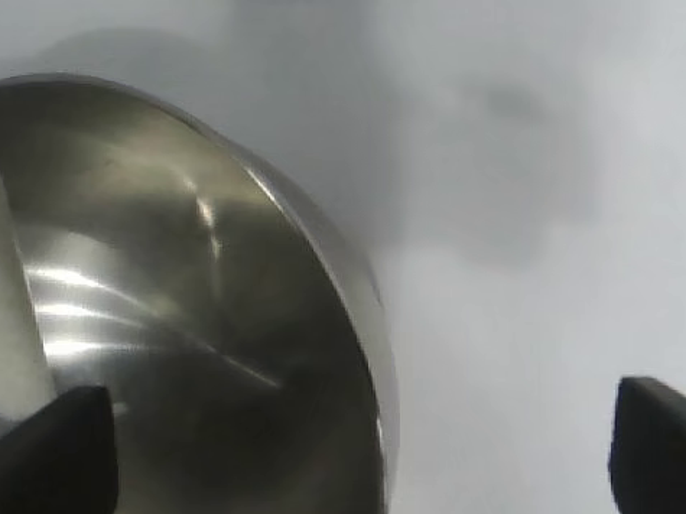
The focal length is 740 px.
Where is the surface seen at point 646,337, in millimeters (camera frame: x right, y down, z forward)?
(95, 25, 234)

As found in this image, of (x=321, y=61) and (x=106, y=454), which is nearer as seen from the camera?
(x=106, y=454)

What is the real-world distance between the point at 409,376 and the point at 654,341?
81mm

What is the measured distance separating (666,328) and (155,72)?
20.5cm

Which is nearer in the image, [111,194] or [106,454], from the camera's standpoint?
[106,454]

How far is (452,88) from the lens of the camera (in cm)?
25.0

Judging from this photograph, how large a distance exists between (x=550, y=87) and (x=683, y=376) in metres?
0.100

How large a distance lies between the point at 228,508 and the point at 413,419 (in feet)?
0.239

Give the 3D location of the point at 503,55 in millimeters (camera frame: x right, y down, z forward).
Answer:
(53, -67, 244)

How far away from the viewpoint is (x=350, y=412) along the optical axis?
0.815ft

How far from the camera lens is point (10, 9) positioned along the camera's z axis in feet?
1.017

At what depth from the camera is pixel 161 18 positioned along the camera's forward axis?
286mm

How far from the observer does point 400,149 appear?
0.845 feet

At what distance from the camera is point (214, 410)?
0.276m

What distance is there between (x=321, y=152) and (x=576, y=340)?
109mm

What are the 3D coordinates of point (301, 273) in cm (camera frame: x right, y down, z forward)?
(-1.5, 0.6, 25.8)

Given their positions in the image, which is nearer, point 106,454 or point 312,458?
point 106,454

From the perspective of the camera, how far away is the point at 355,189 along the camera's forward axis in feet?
0.865

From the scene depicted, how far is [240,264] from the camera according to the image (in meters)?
0.268

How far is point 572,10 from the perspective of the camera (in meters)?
0.236

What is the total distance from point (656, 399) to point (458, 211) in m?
0.148
